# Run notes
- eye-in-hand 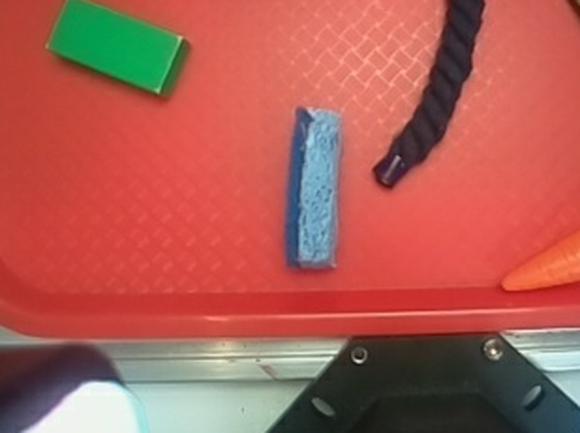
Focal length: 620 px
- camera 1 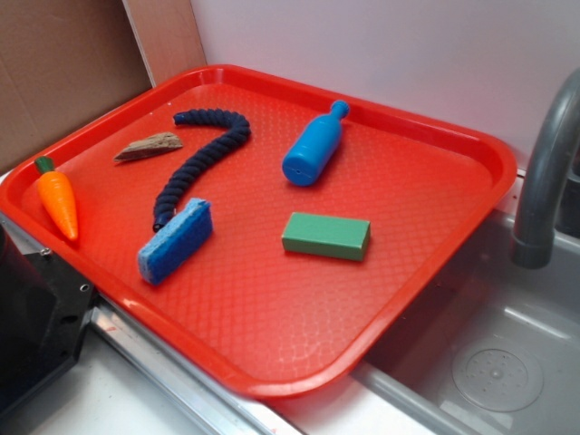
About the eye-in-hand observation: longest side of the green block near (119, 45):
64 mm
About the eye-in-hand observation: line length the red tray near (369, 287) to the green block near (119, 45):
164 mm
